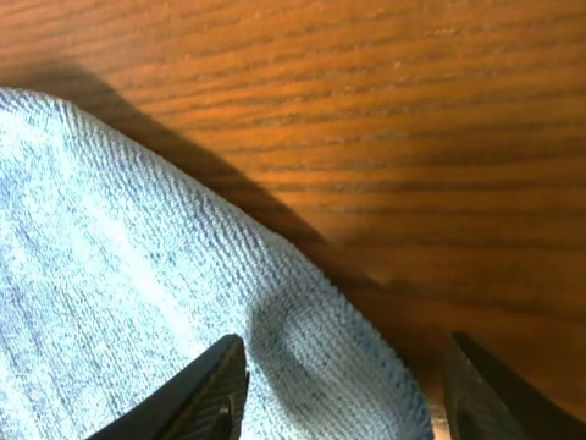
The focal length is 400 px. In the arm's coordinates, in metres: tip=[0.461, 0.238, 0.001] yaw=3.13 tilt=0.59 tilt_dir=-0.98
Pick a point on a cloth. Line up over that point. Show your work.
Cloth: at (117, 268)
Spot straight below the gripper: (345, 359)
Offset right in the image ≈ -0.078 m
Offset up in the image ≈ 0.020 m
Image right, in the arm's axes = (cos(yaw), sin(yaw)) = (cos(3.13), sin(3.13)) = (-1.000, 0.012)
Image up, in the arm's axes = (-sin(yaw), cos(yaw)) = (-0.012, -1.000)
Move = offset right × image right + offset up × image up = -0.078 × (-1.000, 0.012) + 0.020 × (-0.012, -1.000) = (0.078, -0.021) m
Target = tip + move = (0.461, 0.238) + (0.078, -0.021) = (0.539, 0.217) m
Length of the move = √(0.078² + (-0.021)²) = 0.081 m
Lined up before moving (within 0.02 m)? 0.081 ≥ 0.02, so no
